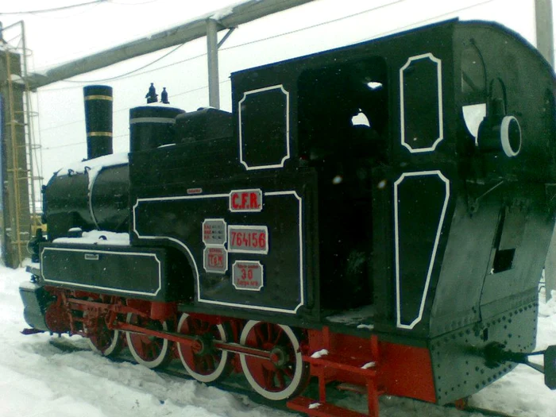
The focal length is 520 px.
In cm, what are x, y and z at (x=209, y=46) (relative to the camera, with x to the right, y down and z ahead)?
(-111, -262, 844)

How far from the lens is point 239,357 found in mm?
4344

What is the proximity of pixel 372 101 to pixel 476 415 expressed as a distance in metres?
2.52

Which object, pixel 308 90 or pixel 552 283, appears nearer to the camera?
pixel 308 90

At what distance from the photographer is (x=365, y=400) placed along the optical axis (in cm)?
412

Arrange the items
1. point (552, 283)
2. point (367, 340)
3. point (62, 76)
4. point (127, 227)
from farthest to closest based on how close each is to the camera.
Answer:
1. point (62, 76)
2. point (552, 283)
3. point (127, 227)
4. point (367, 340)

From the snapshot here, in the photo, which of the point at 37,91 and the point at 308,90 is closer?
the point at 308,90

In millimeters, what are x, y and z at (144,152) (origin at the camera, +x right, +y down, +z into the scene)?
(-1144, -478, 4484)

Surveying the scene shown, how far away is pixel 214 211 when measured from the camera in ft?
12.6

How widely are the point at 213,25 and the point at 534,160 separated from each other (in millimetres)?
6231

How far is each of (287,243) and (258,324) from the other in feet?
3.31

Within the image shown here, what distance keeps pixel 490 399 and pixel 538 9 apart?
204 inches

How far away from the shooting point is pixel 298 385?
3857 mm

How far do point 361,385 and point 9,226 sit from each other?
12.1 metres

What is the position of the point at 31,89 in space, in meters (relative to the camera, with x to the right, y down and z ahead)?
(-6.50, -3.14, 13.74)

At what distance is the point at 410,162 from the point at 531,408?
2.33m

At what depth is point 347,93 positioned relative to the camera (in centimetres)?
404

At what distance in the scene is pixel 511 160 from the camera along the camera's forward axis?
3.29 metres

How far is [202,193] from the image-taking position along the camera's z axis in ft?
12.9

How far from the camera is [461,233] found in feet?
9.34

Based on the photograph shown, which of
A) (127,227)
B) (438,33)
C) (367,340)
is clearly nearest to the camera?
(438,33)

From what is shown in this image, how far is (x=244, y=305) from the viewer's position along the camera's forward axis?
3.68 metres

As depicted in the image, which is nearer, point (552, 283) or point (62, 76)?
point (552, 283)
